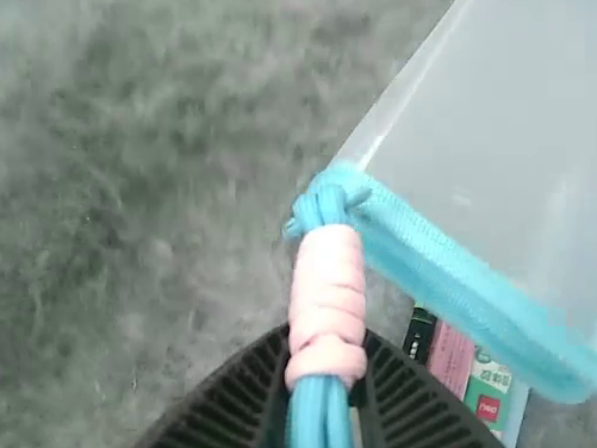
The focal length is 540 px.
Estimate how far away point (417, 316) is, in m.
0.23
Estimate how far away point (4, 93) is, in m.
0.21
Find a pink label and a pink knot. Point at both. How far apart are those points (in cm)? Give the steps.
Pink label: at (453, 352), depth: about 21.6 cm
Pink knot: at (328, 304), depth: about 11.5 cm
Offset across the image: about 5.2 cm
Depth offset = 21.6 - 11.5 = 10.1 cm
Straight-line distance = sqrt(offset across the image^2 + depth offset^2) = sqrt(5.2^2 + 10.1^2) = 11.4 cm
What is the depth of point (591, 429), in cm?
23.7
